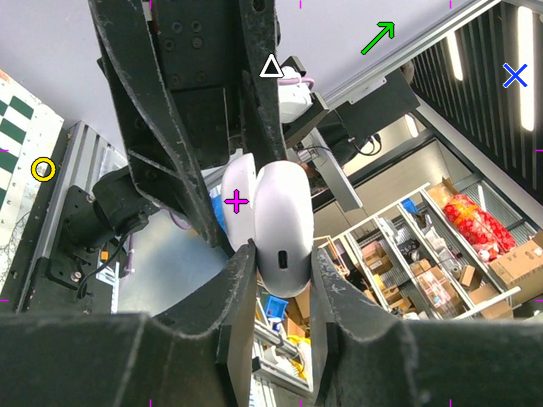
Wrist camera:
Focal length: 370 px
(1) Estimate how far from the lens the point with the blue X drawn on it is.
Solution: It's about 3.14 m away.
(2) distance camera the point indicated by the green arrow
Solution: The depth is 0.81 m.
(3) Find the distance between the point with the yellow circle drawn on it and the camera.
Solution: Somewhere near 0.61 m.
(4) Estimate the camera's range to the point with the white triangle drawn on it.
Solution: The camera is 0.19 m from the point with the white triangle drawn on it.
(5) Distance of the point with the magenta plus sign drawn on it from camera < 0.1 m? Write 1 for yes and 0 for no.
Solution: 0
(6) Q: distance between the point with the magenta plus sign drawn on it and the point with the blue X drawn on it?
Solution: About 3.87 m, straight-line.
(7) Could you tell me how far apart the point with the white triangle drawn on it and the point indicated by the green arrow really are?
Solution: About 0.75 m, straight-line.
